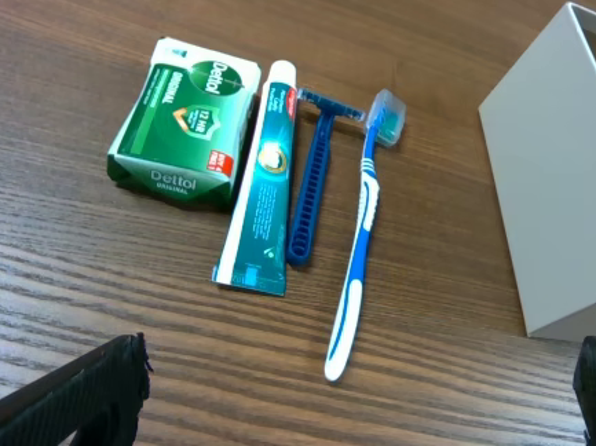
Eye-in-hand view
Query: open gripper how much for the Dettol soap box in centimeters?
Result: 5.2
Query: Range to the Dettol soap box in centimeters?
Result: 20.5
